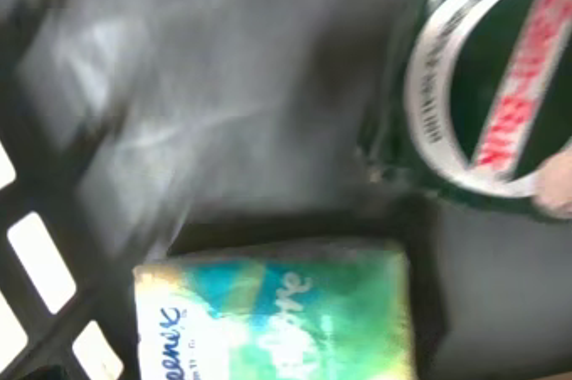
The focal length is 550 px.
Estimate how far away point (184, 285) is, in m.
0.142
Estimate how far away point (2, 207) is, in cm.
13.2
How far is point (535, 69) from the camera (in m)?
0.124
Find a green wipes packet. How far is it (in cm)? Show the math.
Pixel: (275, 332)
Endpoints: (138, 355), (411, 335)
Size in pixels = √((411 − 138)² + (355 − 335)²) = 274 px
True size ≈ 7.2 cm
Distance from the camera = focal length × true size ÷ size in pixels = 550 × 7.2 ÷ 274 = 14.5 cm
